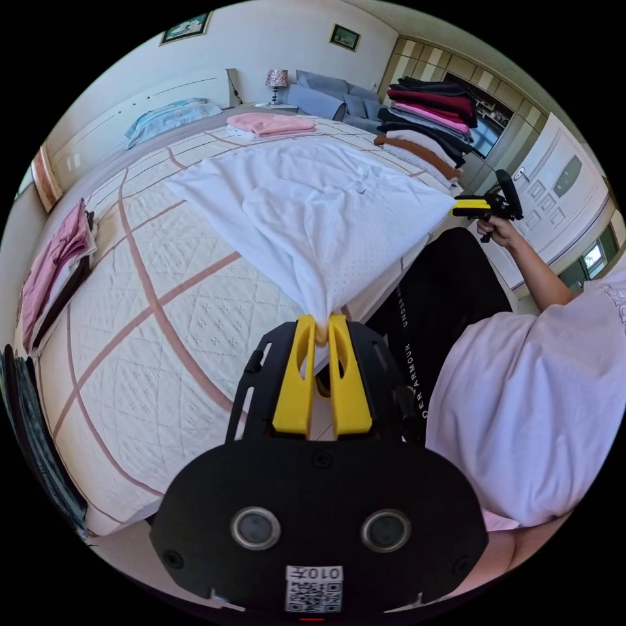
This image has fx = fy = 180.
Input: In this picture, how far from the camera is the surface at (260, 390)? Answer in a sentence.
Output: In camera coordinates, the surface at (260, 390) has a depth of 7.4 cm.
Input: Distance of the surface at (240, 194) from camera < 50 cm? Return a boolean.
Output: True
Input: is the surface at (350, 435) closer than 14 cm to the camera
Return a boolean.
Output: True
